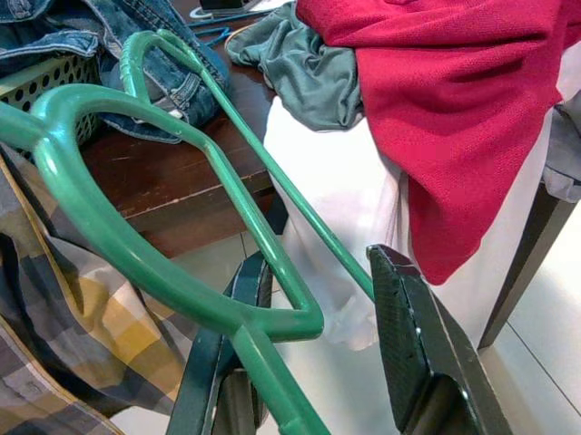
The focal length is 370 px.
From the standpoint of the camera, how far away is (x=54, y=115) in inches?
2.61

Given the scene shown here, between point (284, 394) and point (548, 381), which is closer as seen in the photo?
point (284, 394)

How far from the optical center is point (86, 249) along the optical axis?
29.8cm

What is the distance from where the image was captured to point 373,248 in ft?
0.36

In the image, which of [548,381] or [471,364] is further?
[548,381]

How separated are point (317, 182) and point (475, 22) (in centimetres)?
15.1

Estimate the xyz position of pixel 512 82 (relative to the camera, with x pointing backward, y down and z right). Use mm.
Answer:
(-232, -84, 137)

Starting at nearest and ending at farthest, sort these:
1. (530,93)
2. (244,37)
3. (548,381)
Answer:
1. (530,93)
2. (244,37)
3. (548,381)

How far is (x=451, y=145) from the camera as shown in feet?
0.82

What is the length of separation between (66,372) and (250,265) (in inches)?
11.91

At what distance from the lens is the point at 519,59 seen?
226mm

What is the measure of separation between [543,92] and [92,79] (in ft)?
1.18

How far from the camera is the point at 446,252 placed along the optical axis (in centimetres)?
30.2

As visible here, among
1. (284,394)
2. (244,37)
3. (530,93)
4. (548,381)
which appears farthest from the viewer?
(548,381)

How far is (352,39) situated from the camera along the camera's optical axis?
0.31 metres

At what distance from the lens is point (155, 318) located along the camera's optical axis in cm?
34.4

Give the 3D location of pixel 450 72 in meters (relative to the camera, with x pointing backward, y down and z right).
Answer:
(-0.233, -0.091, 0.099)

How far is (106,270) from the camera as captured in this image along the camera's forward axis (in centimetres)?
30.7

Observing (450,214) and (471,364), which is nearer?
(471,364)

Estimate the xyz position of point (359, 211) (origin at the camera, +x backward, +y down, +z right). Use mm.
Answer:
(-303, -4, 52)

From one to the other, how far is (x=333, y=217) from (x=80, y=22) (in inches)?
10.68

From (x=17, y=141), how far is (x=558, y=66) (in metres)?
0.29

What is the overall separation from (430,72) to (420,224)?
115 millimetres
